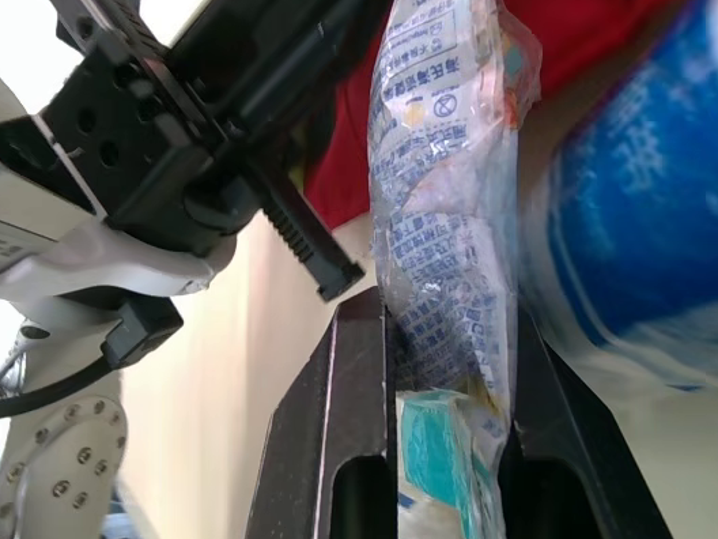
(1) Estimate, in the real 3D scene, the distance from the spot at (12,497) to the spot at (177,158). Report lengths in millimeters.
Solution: around 135 mm
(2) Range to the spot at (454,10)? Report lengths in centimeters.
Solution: around 7.0 cm
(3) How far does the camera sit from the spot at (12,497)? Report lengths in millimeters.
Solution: around 171 mm
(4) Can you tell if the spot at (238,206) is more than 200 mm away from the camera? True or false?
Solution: false
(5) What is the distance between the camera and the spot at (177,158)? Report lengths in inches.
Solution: around 4.5 in
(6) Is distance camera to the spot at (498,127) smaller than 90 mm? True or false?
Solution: true
